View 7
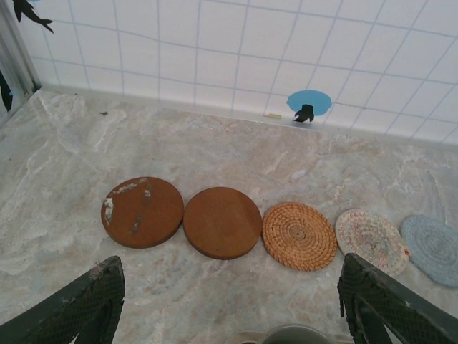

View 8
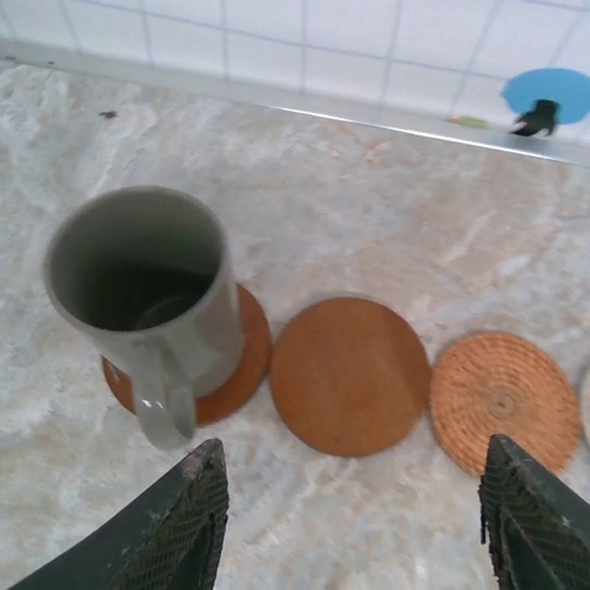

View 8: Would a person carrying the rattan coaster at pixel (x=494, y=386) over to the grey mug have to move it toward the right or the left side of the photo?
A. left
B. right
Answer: A.
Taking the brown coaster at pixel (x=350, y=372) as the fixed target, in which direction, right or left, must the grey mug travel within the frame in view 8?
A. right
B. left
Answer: A.
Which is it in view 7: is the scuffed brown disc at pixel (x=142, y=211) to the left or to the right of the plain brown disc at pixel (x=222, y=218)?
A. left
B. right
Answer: A.
